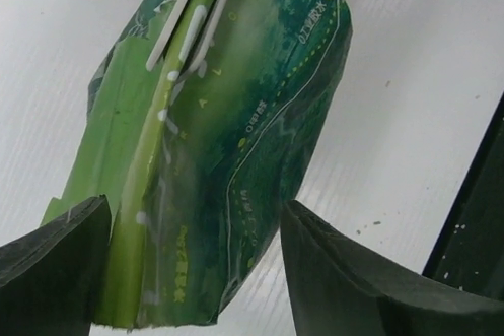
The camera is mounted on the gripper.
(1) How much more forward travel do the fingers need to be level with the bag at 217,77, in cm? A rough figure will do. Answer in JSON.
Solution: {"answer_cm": 4}
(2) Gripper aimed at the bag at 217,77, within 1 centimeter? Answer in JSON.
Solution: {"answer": false}
